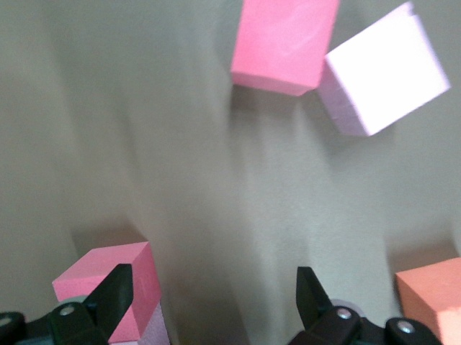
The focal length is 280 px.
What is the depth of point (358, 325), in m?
0.10
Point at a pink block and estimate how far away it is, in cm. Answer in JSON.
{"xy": [284, 35], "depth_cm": 18.0}
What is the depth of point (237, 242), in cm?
26.8
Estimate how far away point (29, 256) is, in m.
0.28
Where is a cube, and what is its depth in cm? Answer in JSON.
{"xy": [385, 72], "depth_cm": 18.1}
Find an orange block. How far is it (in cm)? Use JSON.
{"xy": [429, 289], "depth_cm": 23.7}
